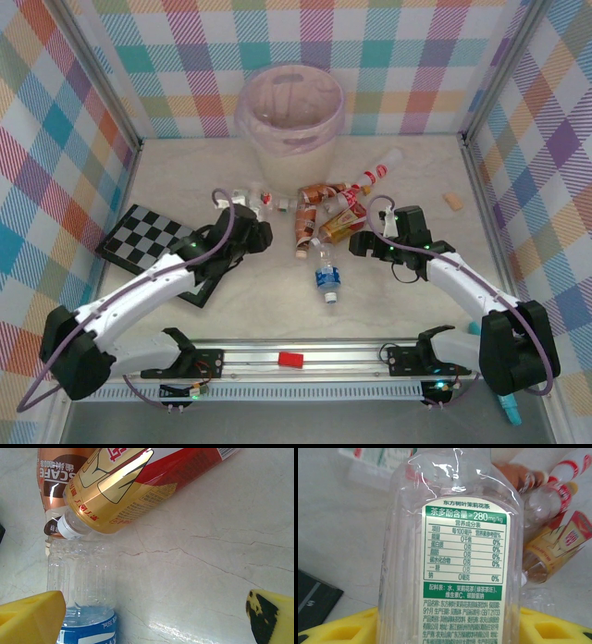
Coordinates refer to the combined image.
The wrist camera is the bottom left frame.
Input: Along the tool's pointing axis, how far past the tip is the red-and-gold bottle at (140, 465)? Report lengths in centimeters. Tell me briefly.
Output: To be level with the red-and-gold bottle at (140, 465), the gripper must still advance 6.6 centimeters.
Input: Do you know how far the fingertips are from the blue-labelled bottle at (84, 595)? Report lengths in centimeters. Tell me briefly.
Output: The blue-labelled bottle at (84, 595) is located 9.9 centimeters from the end effector's fingertips.
